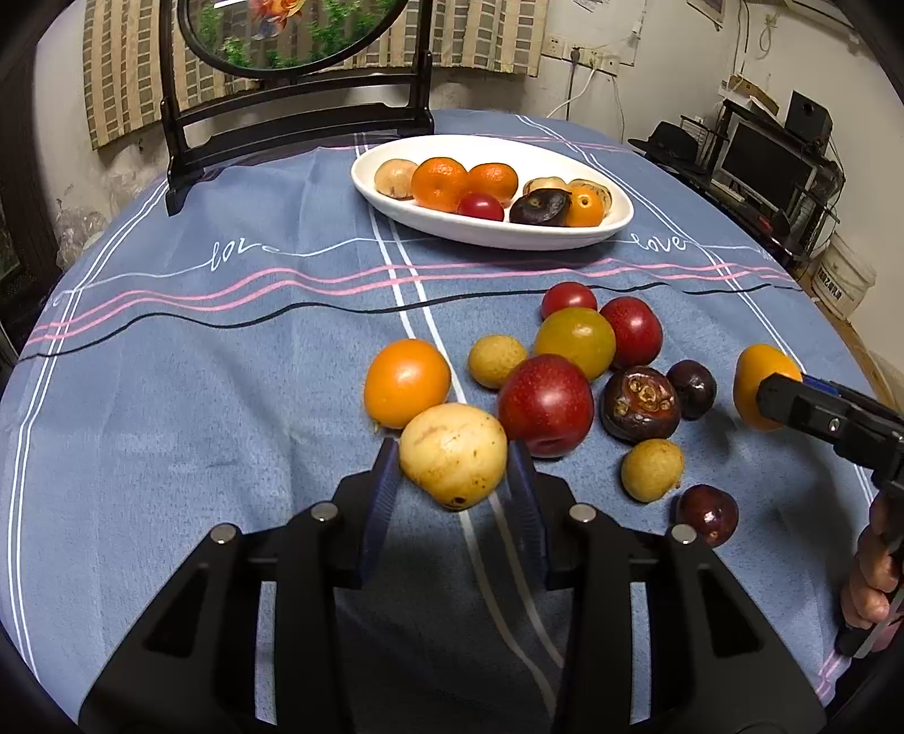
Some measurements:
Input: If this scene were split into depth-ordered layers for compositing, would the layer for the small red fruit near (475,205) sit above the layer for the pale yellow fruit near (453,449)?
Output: no
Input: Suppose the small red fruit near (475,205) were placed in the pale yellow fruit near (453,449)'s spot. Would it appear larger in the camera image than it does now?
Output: yes
